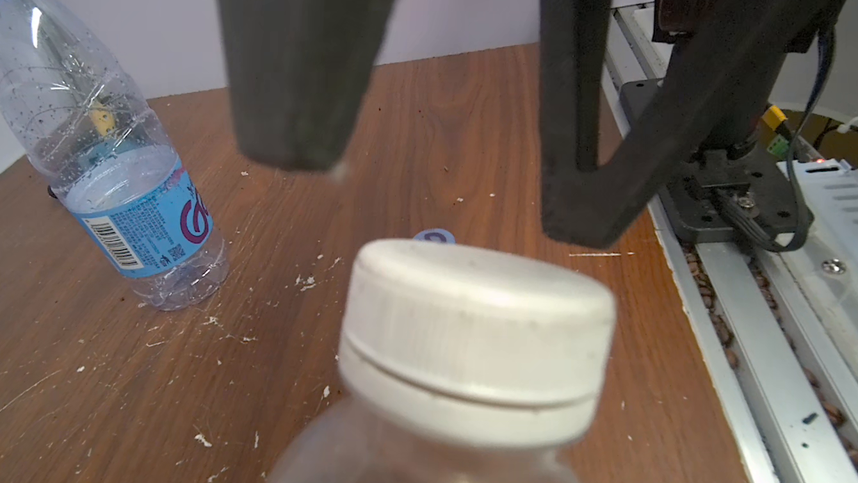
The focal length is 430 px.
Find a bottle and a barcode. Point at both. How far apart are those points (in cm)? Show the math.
Bottle: at (64, 88), depth ≈ 21.3 cm
Barcode: at (115, 248), depth ≈ 26.3 cm
Offset across the image ≈ 6.9 cm
Depth offset = 26.3 - 21.3 = 5.0 cm
Total distance = √(offset across the image² + depth offset²) = √(6.9² + 5.0²) = 8.5 cm
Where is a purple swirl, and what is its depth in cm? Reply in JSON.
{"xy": [194, 218], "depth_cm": 28.2}
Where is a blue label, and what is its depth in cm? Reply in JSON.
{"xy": [145, 213], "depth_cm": 25.6}
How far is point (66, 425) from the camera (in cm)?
26.1
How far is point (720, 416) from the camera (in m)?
0.199
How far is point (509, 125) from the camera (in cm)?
40.4
